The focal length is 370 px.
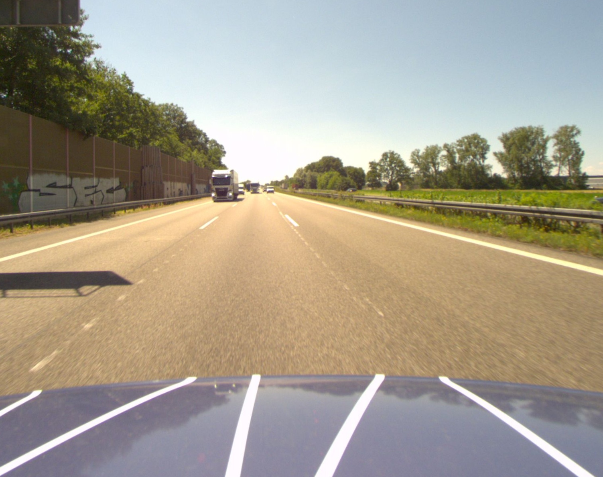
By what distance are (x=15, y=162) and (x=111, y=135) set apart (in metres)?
28.2

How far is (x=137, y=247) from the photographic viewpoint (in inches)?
406

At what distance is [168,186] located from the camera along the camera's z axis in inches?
1710

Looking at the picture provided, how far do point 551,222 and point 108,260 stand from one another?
11739 millimetres

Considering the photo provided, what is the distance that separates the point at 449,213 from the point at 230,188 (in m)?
30.5

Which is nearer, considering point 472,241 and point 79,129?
point 472,241

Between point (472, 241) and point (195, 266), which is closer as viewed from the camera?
point (195, 266)

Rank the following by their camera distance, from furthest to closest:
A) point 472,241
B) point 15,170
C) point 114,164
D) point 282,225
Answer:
1. point 114,164
2. point 15,170
3. point 282,225
4. point 472,241

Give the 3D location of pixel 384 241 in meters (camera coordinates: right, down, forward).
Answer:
(2.31, 0.03, 11.02)

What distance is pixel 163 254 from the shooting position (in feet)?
30.1

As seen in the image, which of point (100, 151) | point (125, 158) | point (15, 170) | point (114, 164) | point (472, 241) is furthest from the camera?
point (125, 158)

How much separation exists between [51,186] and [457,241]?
22.2m

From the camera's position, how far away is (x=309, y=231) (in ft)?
45.0

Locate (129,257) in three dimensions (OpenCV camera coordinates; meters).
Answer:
(-4.41, 0.47, 8.94)

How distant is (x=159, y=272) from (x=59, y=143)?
19944 mm

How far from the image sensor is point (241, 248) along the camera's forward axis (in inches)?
393

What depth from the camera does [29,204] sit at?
18.6 metres

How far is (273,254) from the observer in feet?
29.7

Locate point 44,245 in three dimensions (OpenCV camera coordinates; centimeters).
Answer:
(-822, 26, 1085)

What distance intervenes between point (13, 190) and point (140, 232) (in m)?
9.29

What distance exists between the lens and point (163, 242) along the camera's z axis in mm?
11309

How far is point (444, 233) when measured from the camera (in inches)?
490

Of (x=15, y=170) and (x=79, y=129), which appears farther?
(x=79, y=129)
